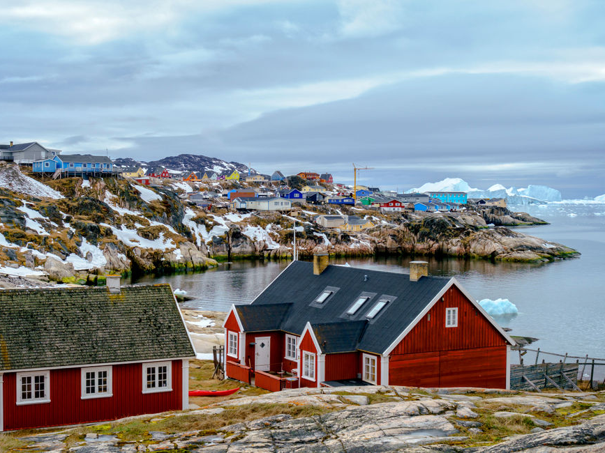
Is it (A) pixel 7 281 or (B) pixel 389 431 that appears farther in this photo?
(A) pixel 7 281

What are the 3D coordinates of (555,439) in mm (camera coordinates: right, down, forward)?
(6065, 5116, 16161)

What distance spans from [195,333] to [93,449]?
34768 mm

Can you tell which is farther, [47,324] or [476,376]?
[476,376]

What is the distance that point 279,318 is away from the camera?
36.6 meters

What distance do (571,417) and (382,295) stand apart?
14.3 meters

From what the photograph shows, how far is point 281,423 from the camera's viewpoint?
20.9m

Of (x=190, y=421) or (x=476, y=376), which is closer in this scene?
(x=190, y=421)

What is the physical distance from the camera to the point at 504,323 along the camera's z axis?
68.9 m

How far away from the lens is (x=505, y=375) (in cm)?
3415

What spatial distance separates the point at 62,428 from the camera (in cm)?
2396

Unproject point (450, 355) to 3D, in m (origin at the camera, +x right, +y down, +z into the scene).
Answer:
(7.13, 6.26, 32.34)

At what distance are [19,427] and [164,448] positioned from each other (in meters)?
8.66

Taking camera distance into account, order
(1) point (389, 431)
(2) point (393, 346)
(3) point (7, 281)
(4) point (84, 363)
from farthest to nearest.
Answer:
(3) point (7, 281) → (2) point (393, 346) → (4) point (84, 363) → (1) point (389, 431)

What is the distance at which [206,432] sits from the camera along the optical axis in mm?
20621

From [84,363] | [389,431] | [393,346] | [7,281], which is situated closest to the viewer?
[389,431]

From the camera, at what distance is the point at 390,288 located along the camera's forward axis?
34375 millimetres

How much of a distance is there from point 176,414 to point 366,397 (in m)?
7.02

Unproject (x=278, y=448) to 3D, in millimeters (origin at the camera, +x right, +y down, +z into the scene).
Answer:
(-693, 6262, 18689)

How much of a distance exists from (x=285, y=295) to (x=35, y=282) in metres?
48.2

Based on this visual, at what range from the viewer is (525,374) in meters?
36.8

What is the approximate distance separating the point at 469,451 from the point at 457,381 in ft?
52.5

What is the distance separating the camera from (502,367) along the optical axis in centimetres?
3405
